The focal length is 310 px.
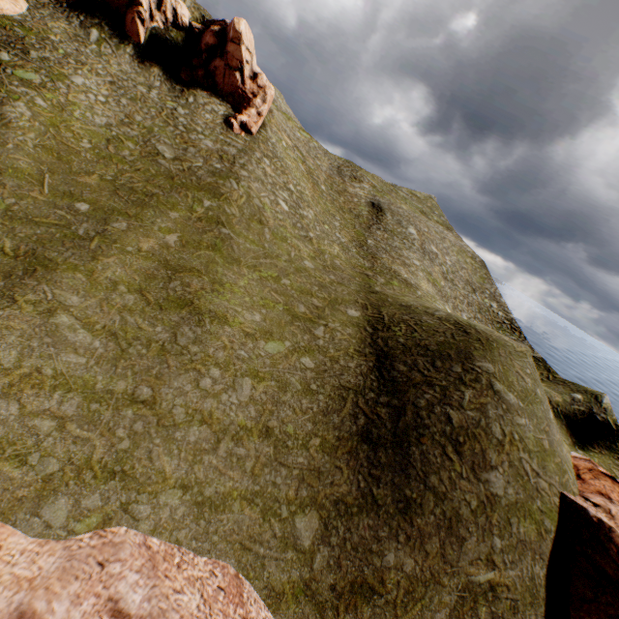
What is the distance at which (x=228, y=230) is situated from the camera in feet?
83.7

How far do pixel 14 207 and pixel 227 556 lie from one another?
22641 millimetres

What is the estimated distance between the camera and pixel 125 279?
18516 millimetres

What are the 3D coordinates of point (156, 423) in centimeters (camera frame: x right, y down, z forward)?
(-730, 541, 1474)

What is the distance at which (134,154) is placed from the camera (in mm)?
26453

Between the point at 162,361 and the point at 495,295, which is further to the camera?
the point at 495,295

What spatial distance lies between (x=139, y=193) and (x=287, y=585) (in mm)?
26210

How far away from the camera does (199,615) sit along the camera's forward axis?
35.7 ft

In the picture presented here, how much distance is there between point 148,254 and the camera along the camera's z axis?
67.1ft

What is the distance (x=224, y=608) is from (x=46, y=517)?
734 cm

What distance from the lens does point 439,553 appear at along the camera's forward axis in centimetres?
1518

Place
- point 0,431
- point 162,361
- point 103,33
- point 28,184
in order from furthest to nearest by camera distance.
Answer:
point 103,33 > point 28,184 > point 162,361 > point 0,431

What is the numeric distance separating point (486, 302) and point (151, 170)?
4837cm

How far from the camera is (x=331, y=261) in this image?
1271 inches

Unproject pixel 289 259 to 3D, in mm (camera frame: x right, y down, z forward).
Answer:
(-1805, -4534, 28172)

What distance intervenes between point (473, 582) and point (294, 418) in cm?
1166

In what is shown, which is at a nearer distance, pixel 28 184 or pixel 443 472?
pixel 443 472

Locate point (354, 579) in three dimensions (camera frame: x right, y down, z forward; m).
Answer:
(2.03, 12.21, 13.98)

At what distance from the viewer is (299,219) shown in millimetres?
33875

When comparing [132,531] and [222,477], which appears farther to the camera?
[222,477]

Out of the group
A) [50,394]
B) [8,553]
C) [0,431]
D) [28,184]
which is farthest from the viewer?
[28,184]

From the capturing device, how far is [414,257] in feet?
141

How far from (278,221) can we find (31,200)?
60.5 ft
